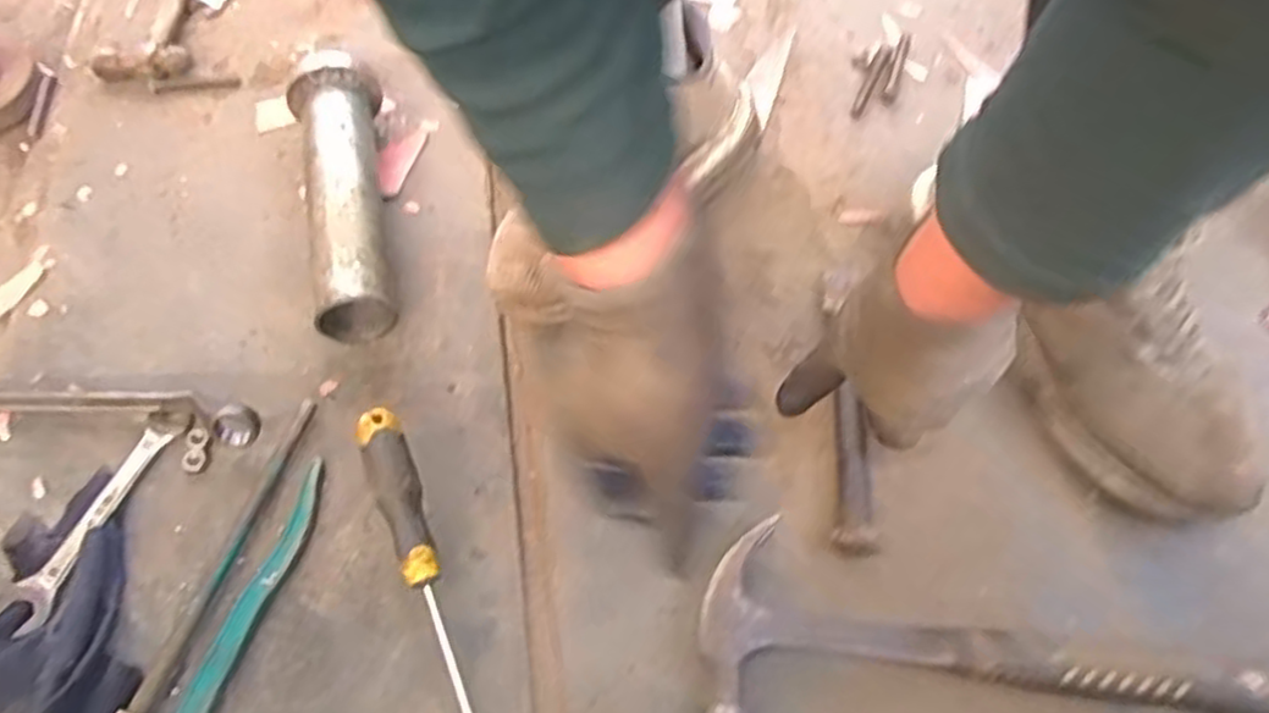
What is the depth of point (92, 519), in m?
0.581
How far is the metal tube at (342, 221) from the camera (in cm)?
69.6
